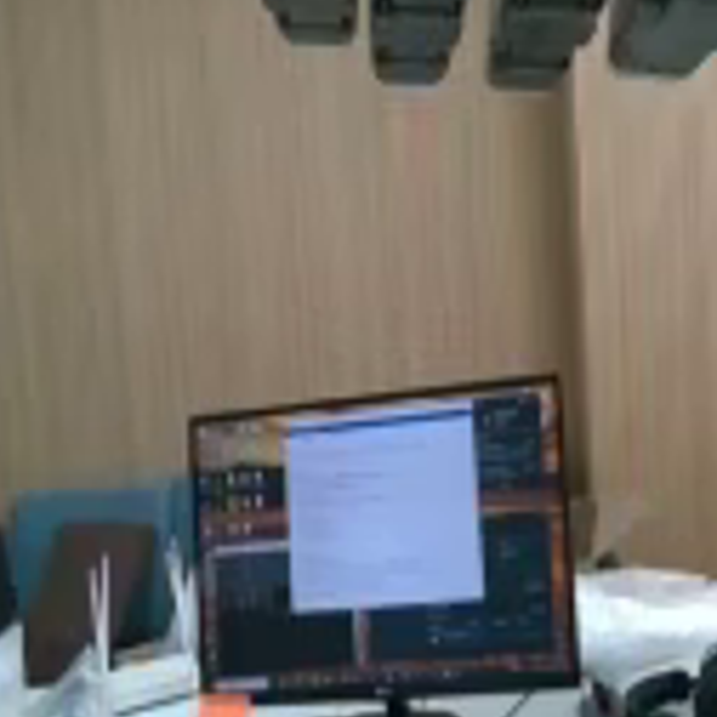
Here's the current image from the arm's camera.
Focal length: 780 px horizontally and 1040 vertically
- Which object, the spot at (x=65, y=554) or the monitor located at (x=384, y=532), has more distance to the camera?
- The farther one is the spot at (x=65, y=554).
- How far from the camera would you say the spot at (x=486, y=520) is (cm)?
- Roughly 105.3 cm.
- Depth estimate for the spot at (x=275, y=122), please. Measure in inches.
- Looks like 107.0 in.
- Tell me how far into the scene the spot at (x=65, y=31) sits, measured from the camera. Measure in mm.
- Roughly 2753 mm from the viewpoint.
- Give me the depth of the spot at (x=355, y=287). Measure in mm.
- I'd say 2713 mm.
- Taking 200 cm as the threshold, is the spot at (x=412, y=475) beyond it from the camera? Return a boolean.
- false
